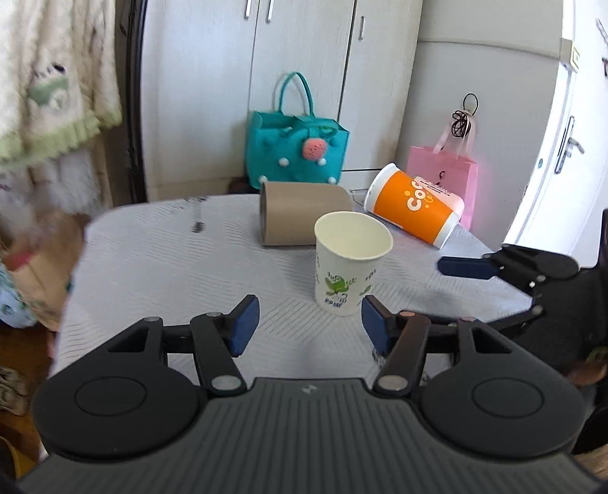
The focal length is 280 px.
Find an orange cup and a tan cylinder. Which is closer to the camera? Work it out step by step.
Orange cup: at (395, 198), depth: about 40.1 cm
Tan cylinder: at (290, 206), depth: about 31.0 cm
Comparison: 31.0 < 40.1
Answer: tan cylinder
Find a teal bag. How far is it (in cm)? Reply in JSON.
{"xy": [285, 148], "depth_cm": 77.8}
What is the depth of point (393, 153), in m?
1.251
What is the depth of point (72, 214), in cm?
69.0
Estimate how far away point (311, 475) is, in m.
0.035
